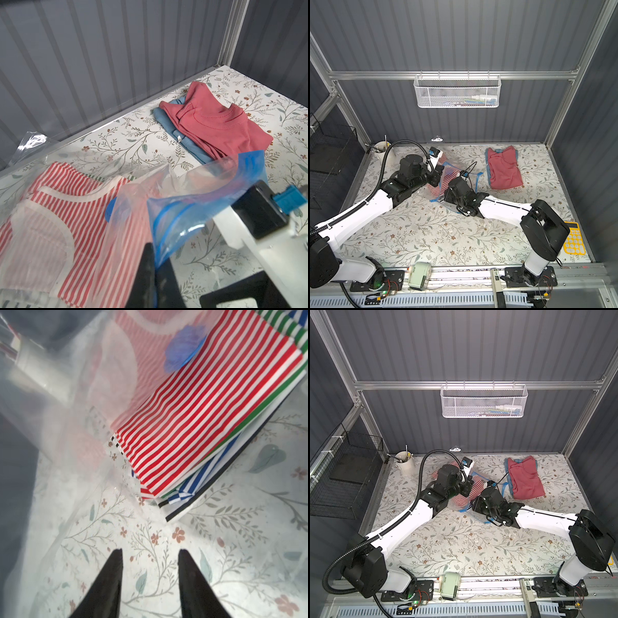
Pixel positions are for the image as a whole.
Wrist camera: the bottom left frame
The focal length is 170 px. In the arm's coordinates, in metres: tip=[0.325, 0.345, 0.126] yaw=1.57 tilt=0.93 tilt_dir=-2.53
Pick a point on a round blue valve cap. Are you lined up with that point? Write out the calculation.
Round blue valve cap: at (181, 347)
Spot straight below the gripper: (218, 536)
Gap right in the image: about -0.008 m
Gap up in the image: about 0.191 m
Image right, in the arm's axes = (cos(yaw), sin(yaw)) = (cos(1.57), sin(1.57)) = (0.001, 1.000)
Image up, in the arm's axes = (-sin(yaw), cos(yaw)) = (-1.000, 0.001)
Move = gap right * image right + gap up * image up = -0.008 * (0.001, 1.000) + 0.191 * (-1.000, 0.001) = (-0.191, -0.008) m
New position = tip + move = (0.325, 0.345) + (-0.191, -0.008) = (0.134, 0.337) m
Distance to move = sqrt((-0.191)^2 + (-0.008)^2) = 0.191 m
Lined up (within 0.02 m)? 0.191 >= 0.02, so no
